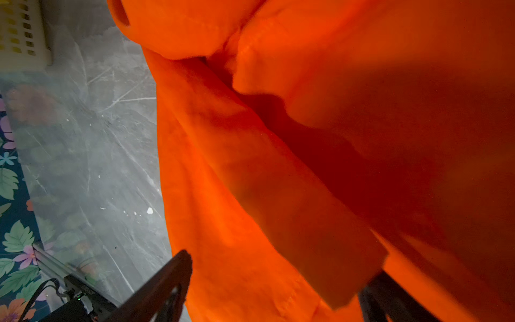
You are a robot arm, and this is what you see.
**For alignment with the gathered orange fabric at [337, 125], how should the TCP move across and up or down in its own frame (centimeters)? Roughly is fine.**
Right by 4 centimetres / up by 5 centimetres

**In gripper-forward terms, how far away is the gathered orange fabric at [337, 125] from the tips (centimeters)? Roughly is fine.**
4 centimetres

